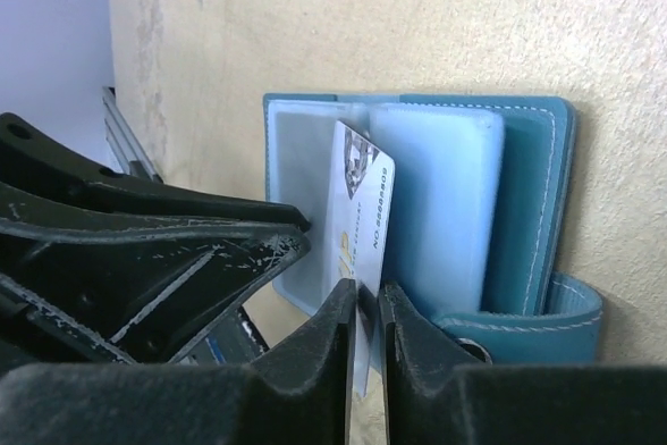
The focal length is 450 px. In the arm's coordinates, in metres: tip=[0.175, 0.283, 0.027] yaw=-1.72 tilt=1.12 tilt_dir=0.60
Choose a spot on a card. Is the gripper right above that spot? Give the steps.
Card: pixel (361, 170)
Going straight down, the gripper lands at: (407, 279)
Error right in the image ≈ 0.003 m
Error up in the image ≈ 0.039 m
Image right, in the arm's axes = (cos(yaw), sin(yaw)) = (cos(-1.72), sin(-1.72)) = (-0.149, -0.989)
Image up, in the arm's axes = (-sin(yaw), cos(yaw)) = (0.989, -0.149)
Move = error right × image right + error up × image up = 0.003 × (-0.149, -0.989) + 0.039 × (0.989, -0.149) = (0.038, -0.009) m
New position = tip + move = (0.175, 0.283) + (0.038, -0.009) = (0.213, 0.274) m
Distance to move = √(0.038² + (-0.009)²) = 0.039 m
Lined up (within 0.02 m)? 0.039 ≥ 0.02, so no
